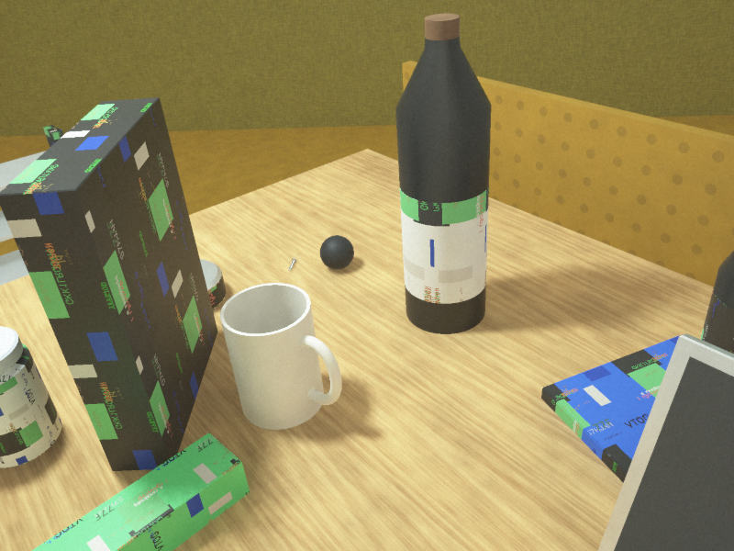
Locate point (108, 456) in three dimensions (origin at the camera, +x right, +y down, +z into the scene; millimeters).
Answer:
(-220, 155, 552)

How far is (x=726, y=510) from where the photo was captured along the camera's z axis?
349 millimetres

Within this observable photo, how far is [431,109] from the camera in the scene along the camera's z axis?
1.852 ft

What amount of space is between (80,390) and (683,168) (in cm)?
72.1

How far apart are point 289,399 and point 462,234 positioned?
22.6 centimetres

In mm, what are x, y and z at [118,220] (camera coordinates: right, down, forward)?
(-184, -40, 479)

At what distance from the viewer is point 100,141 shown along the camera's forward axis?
490 millimetres

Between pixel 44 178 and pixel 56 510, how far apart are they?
0.912ft

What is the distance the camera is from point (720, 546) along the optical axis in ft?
1.159

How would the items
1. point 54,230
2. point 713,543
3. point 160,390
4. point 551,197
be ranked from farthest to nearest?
point 551,197
point 160,390
point 54,230
point 713,543

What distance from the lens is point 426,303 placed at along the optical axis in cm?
67.5

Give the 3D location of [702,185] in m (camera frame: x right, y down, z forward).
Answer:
(0.411, -0.110, 0.793)

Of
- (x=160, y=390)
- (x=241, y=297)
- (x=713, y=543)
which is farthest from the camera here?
(x=241, y=297)

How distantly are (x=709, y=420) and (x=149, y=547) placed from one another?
1.263 feet

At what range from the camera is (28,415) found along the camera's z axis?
55.8cm

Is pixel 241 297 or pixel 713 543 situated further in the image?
pixel 241 297

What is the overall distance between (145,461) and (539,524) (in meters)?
0.328

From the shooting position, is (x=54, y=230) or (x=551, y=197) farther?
(x=551, y=197)

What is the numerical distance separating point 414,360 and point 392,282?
0.483 ft

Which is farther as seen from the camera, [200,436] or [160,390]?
[200,436]

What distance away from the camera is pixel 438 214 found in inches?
24.11

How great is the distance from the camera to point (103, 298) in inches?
18.23

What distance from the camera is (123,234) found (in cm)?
48.6
